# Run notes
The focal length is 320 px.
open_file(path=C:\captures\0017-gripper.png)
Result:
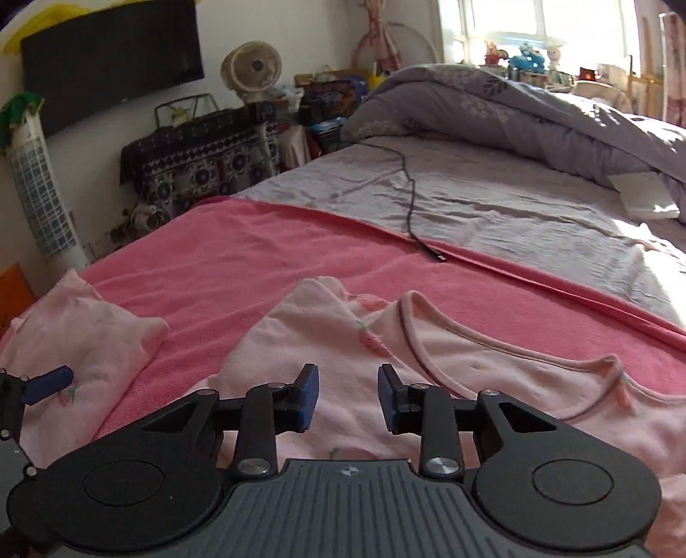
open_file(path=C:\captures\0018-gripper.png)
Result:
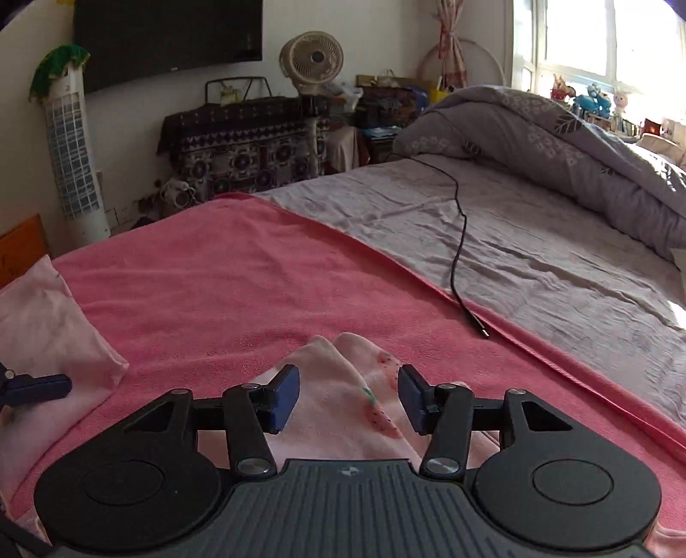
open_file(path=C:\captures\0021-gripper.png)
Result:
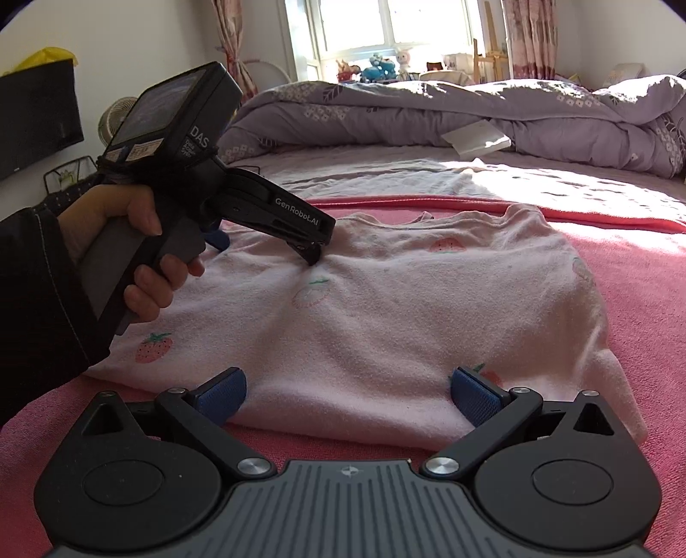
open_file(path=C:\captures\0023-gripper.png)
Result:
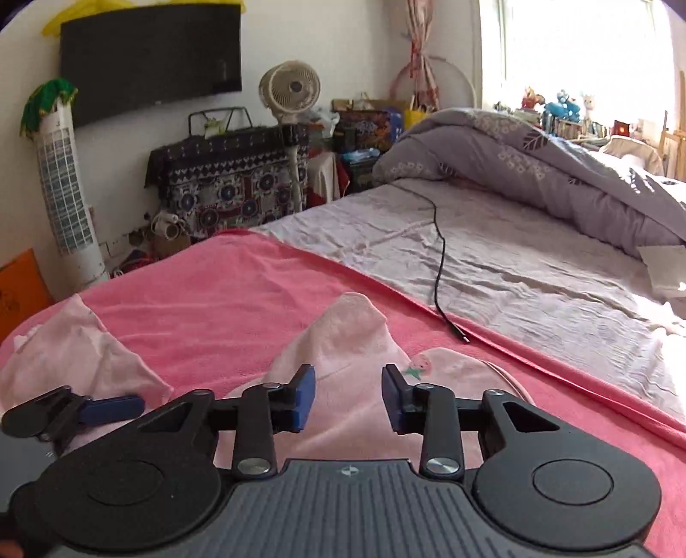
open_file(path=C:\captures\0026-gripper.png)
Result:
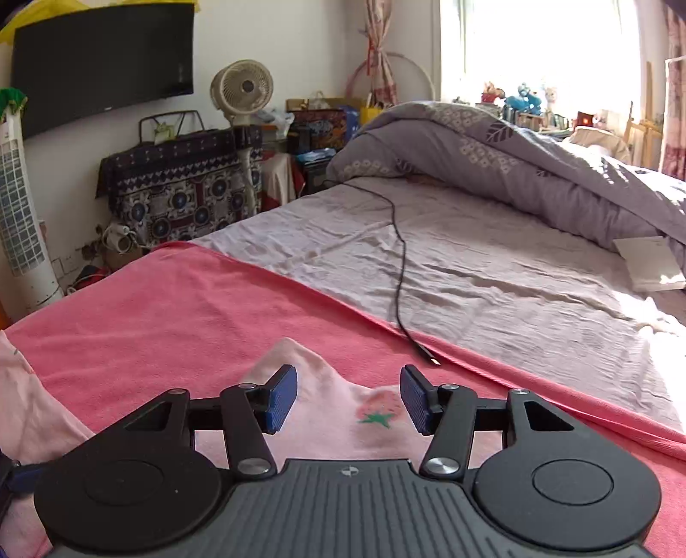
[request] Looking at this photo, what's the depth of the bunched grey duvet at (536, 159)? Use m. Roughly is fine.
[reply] 0.60 meters
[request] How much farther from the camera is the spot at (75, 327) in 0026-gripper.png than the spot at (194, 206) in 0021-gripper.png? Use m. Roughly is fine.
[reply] 0.10 meters
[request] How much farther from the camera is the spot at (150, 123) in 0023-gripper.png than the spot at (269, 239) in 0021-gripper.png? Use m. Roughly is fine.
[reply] 0.81 meters
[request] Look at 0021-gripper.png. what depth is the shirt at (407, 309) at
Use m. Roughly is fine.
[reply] 0.18 meters
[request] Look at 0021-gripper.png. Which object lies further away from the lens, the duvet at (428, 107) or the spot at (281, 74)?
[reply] the spot at (281, 74)
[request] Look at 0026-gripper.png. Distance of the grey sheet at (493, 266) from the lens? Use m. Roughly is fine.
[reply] 0.45 meters
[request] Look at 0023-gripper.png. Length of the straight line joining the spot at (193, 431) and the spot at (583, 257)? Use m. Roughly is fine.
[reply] 0.67 meters
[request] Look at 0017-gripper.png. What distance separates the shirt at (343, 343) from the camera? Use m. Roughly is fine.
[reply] 0.23 meters
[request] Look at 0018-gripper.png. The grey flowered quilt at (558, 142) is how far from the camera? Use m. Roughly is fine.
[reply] 0.56 meters
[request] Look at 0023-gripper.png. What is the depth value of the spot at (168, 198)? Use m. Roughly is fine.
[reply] 1.16 meters
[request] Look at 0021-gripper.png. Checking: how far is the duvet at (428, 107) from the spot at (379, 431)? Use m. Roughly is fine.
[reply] 0.89 meters
